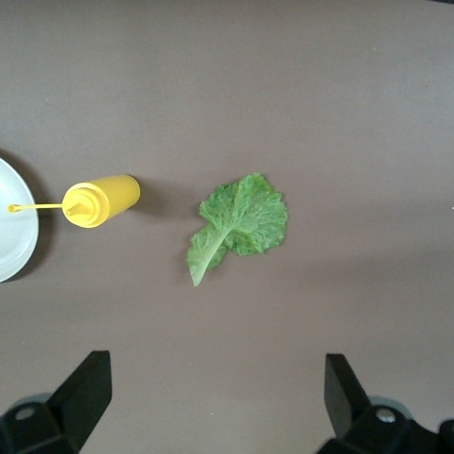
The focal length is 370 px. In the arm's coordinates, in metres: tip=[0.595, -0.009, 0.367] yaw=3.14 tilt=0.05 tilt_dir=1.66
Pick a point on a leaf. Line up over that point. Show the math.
Leaf: pixel (244, 212)
Going straight down, the gripper lands at: (233, 229)
Offset right in the image ≈ 0.016 m
Offset up in the image ≈ 0.023 m
Image right, in the arm's axes = (cos(yaw), sin(yaw)) = (cos(3.14), sin(3.14)) = (-1.000, 0.002)
Image up, in the arm's axes = (-sin(yaw), cos(yaw)) = (-0.002, -1.000)
Move = offset right × image right + offset up × image up = 0.016 × (-1.000, 0.002) + 0.023 × (-0.002, -1.000) = (-0.016, -0.023) m
New position = tip + move = (0.595, -0.009) + (-0.016, -0.023) = (0.579, -0.032) m
Distance to move = √((-0.016)² + (-0.023)²) = 0.028 m
Lined up to begin with (within 0.02 m)? 0.028 ≥ 0.02, so no
